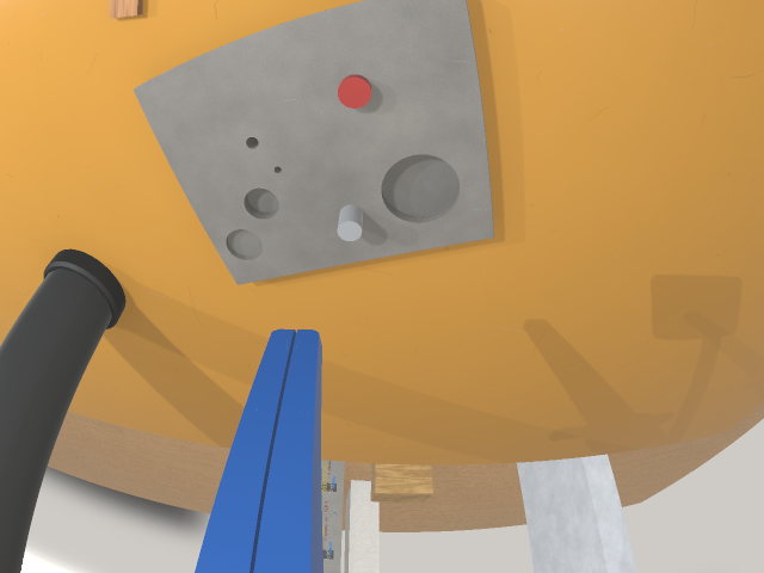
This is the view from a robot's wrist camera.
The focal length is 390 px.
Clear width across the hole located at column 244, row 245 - 27 millimeters
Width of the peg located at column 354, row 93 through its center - 17 millimeters
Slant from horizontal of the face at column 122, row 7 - 0 deg
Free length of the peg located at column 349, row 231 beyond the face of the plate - 19 millimeters
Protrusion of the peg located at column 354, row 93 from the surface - 7 millimeters
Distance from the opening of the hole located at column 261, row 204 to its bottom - 9 millimeters
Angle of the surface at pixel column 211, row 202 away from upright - 90 deg
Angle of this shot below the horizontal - 47 deg
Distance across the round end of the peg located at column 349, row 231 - 15 millimeters
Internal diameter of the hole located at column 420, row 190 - 48 millimeters
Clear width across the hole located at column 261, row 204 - 23 millimeters
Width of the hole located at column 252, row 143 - 8 millimeters
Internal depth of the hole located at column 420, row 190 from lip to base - 9 millimeters
